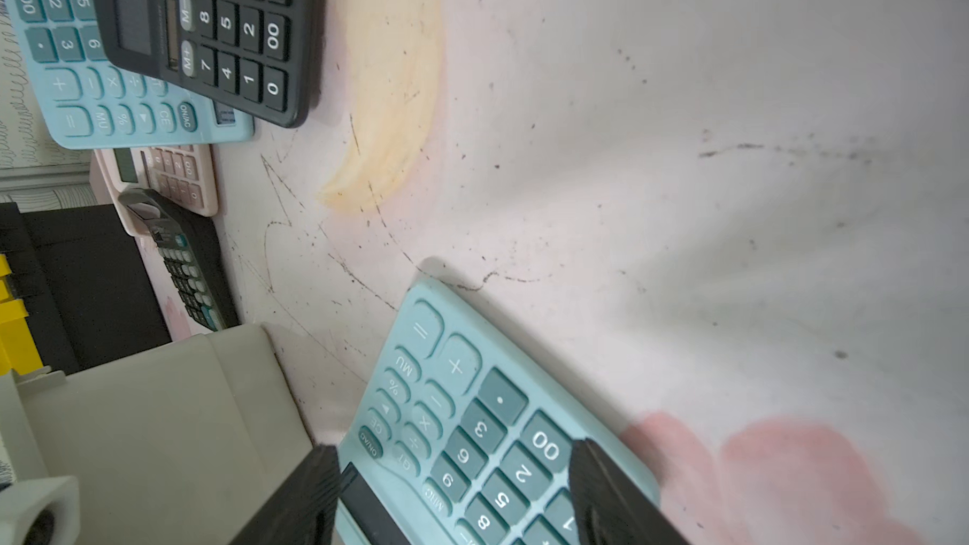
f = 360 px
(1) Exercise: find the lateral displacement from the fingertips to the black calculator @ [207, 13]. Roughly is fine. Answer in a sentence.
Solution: The lateral offset of the black calculator @ [207, 13] from the gripper fingertips is 126 mm to the left.
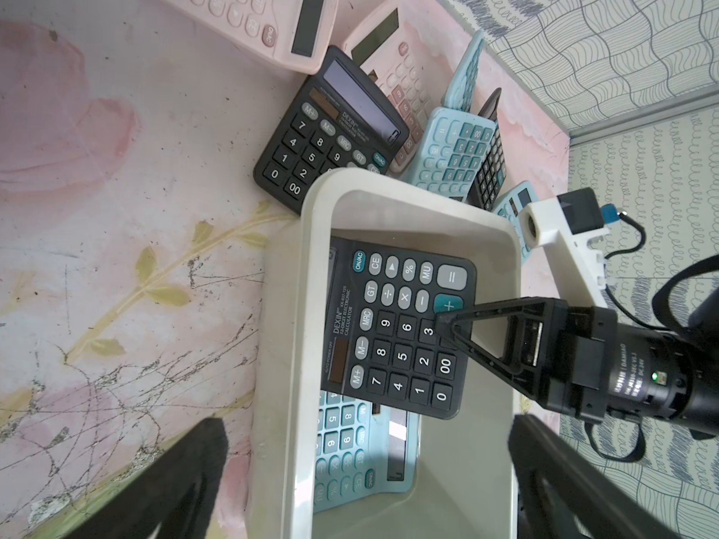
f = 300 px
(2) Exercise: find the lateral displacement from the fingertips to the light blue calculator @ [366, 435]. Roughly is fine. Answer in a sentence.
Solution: The lateral offset of the light blue calculator @ [366, 435] from the gripper fingertips is 2 mm to the left.
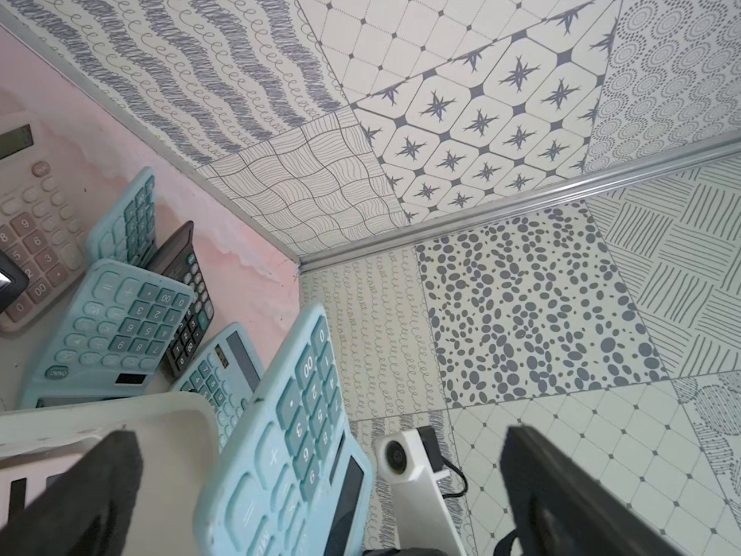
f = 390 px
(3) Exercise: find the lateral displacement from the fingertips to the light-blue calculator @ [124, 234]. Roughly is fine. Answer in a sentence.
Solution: The lateral offset of the light-blue calculator @ [124, 234] from the gripper fingertips is 190 mm to the left.
